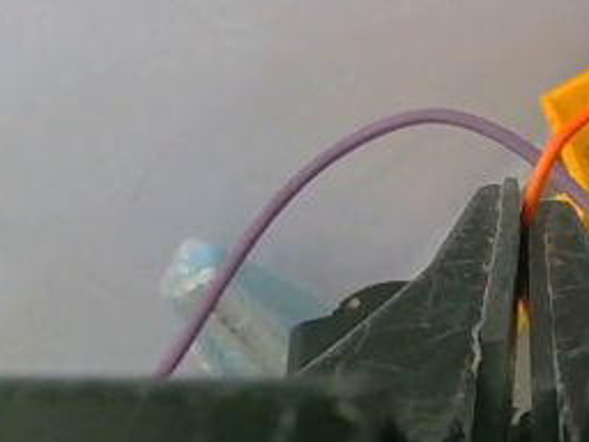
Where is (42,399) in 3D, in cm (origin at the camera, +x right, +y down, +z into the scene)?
(-0.8, 0.6, 3.8)

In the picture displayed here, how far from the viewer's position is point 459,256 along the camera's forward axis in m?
0.113

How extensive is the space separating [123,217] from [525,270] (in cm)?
76.2

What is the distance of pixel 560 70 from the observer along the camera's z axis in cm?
93.0

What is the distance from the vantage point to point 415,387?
7.9 cm

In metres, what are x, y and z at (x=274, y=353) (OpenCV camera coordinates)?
(-0.009, 0.097, 0.781)

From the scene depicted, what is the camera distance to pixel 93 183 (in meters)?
0.833

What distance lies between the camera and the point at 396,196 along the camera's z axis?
94.1 centimetres

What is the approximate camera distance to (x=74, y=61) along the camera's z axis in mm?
779

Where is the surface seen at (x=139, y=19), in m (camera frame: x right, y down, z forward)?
(-0.111, -0.152, 0.779)

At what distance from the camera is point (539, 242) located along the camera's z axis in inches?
4.57

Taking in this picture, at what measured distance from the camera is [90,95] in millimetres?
797

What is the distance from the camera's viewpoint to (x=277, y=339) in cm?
78.1
